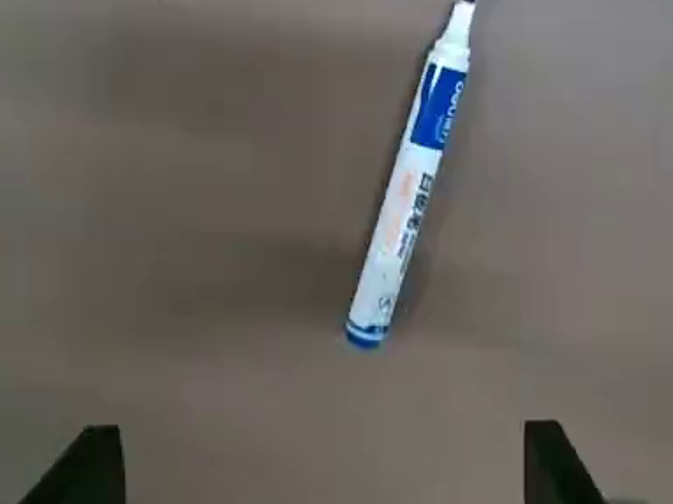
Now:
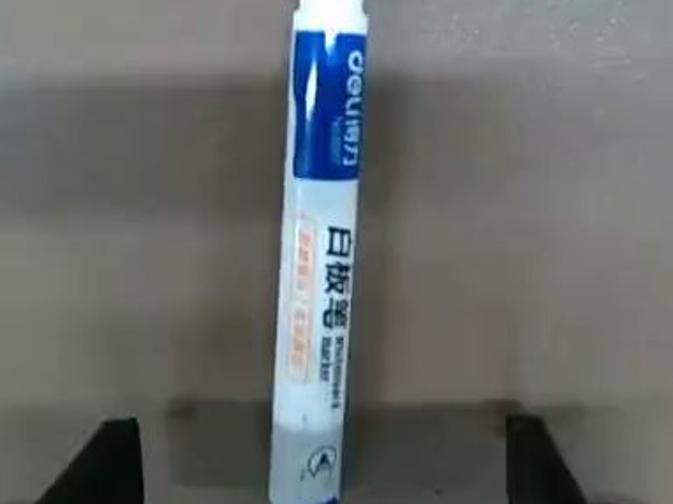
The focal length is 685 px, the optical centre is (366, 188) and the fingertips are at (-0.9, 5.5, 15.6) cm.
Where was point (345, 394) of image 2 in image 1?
[407, 269]
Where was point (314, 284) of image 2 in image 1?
[407, 202]
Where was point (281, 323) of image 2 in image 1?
[381, 217]
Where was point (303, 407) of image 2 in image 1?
[384, 269]
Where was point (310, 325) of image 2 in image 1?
[399, 223]
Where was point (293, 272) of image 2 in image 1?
[396, 192]
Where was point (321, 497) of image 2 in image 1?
[381, 322]
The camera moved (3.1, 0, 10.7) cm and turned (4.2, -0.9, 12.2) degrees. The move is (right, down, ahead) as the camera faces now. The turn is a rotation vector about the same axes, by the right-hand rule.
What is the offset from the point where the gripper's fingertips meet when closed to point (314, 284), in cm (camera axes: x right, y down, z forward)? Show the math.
Same point in image 1: (407, 202)
Lens distortion: small
Corrected for the turn = (407, 202) rotated by (-4.2, 0.9, -12.2) degrees = (425, 242)
Shift in x = 425 − 314 = 111 px
Pixels from centre = 425 − 366 = 59 px
Depth = (focal length × move right − pixels from centre × move ahead) / shift = (685 × 3.1 − 59 × 10.7) / 111 = (2123.5 − 631.3) / 111 = 1492.2 / 111 = 13.4 cm
Right of the camera = (x − centre x) × depth / focal length = (314 − 366) × 13.4 / 685 = -1.0 cm
Down from the camera = (y − centre y) × depth / focal length = (284 − 188) × 13.4 / 685 = 1.9 cm
From the fingertips = (right, down, depth) − fingertips = (-1.0, 1.9, 13.4) − (-0.9, 5.5, 15.6) = (-0.1, -3.6, -2.2) cm
Between the fingers? no
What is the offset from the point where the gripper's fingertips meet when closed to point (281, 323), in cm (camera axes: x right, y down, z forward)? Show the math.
Same point in image 1: (381, 217)
Lens distortion: small
Corrected for the turn = (381, 217) rotated by (-4.2, 0.9, -12.2) degrees = (403, 262)
Shift in x = 403 − 281 = 122 px
Pixels from centre = 403 − 366 = 37 px
Depth = (focal length × move right − pixels from centre × move ahead) / shift = (685 × 3.1 − 37 × 10.7) / 122 = (2123.5 − 395.9) / 122 = 1727.6 / 122 = 14.2 cm
Right of the camera = (x − centre x) × depth / focal length = (281 − 366) × 14.2 / 685 = -1.8 cm
Down from the camera = (y − centre y) × depth / focal length = (323 − 188) × 14.2 / 685 = 2.8 cm
From the fingertips = (right, down, depth) − fingertips = (-1.8, 2.8, 14.2) − (-0.9, 5.5, 15.6) = (-0.9, -2.7, -1.4) cm
Between the fingers? no
